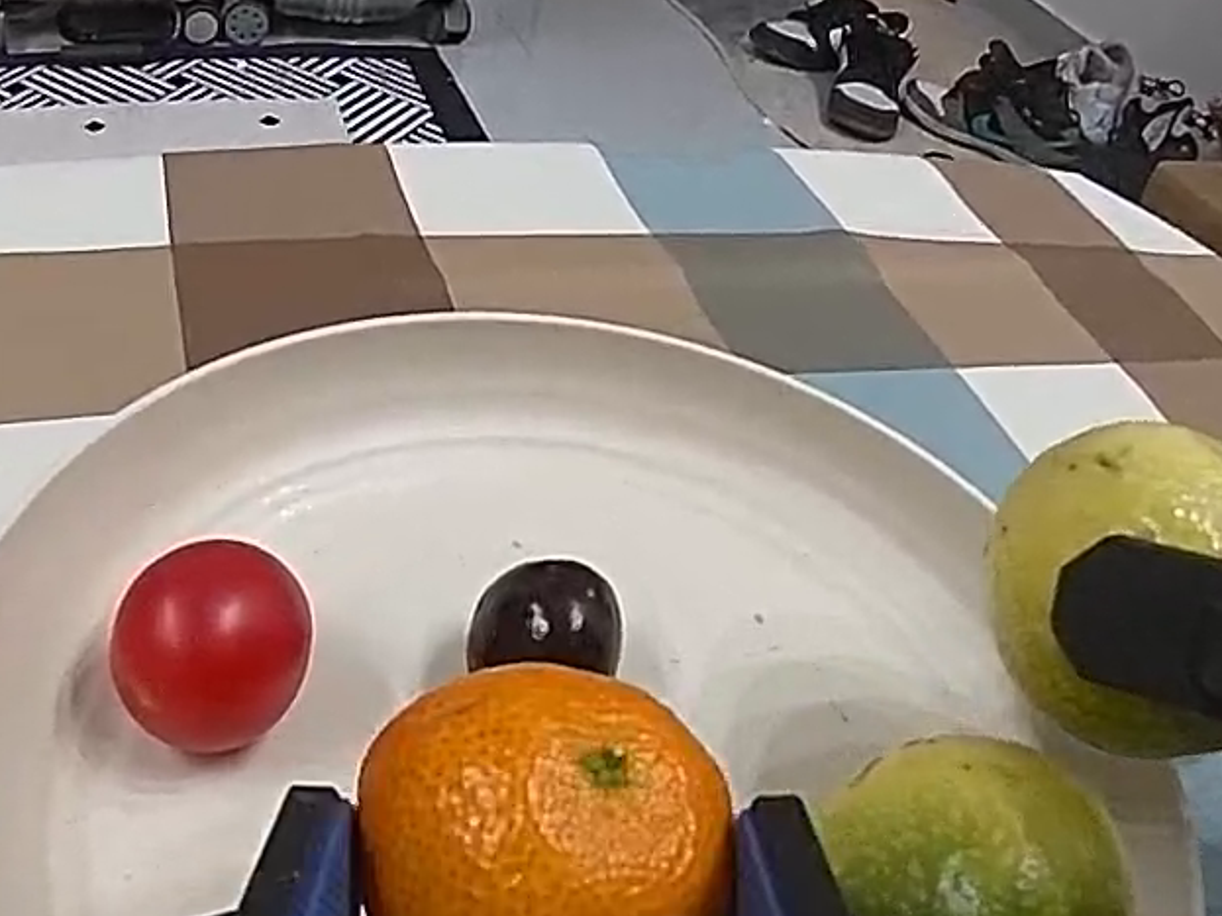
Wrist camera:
A crop window starts centred on the image; to move it farther from the red tomato at 208,640, should it slide right or left?
right

To put the red tomato at 208,640 dead centre, is aiming the camera a bit more to the left the correct fix?
yes

